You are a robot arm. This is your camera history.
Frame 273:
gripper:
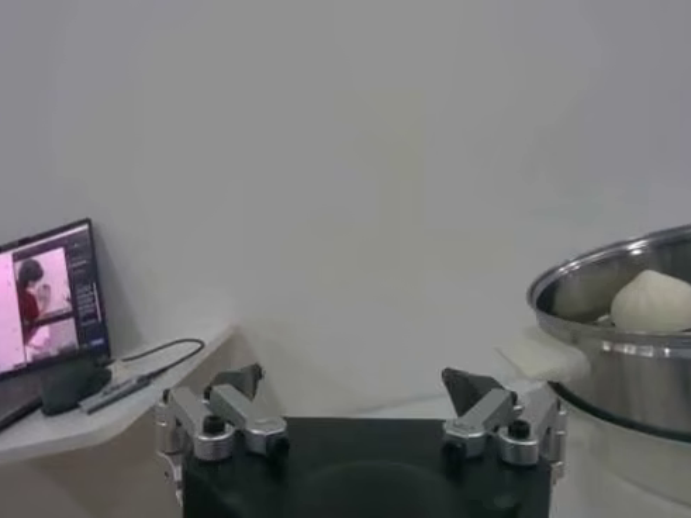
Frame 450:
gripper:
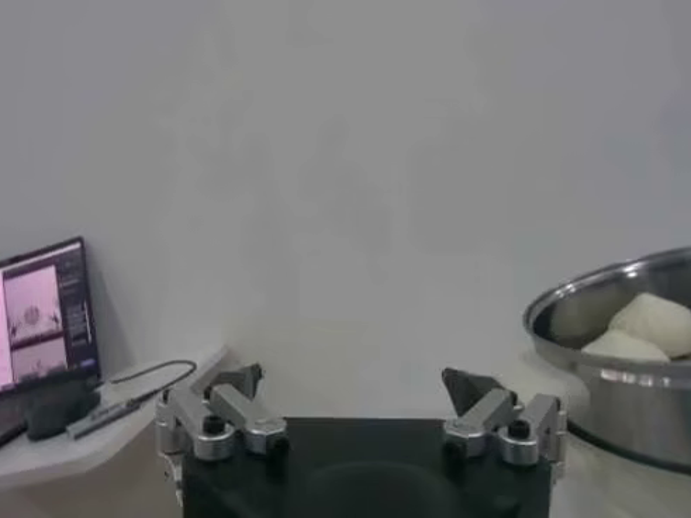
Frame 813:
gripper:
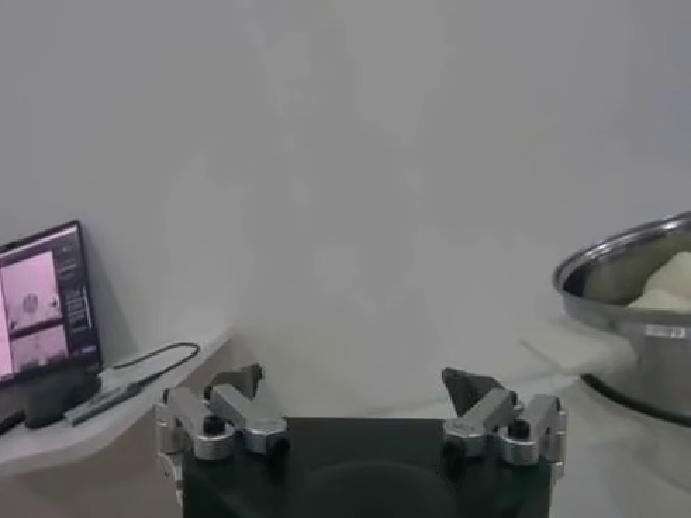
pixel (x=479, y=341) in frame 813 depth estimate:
70.2cm
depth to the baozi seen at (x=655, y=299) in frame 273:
40.6cm
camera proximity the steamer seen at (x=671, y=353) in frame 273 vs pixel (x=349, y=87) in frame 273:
The steamer seen at (x=671, y=353) in frame 273
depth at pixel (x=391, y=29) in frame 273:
72.7cm
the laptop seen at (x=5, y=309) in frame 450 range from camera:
83.1cm
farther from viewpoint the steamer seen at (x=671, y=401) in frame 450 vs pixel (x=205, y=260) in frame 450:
Pixel (x=205, y=260) in frame 450
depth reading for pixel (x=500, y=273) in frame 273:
72.9cm
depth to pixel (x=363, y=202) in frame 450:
75.3cm
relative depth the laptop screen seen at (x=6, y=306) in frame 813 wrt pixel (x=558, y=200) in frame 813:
13.2cm
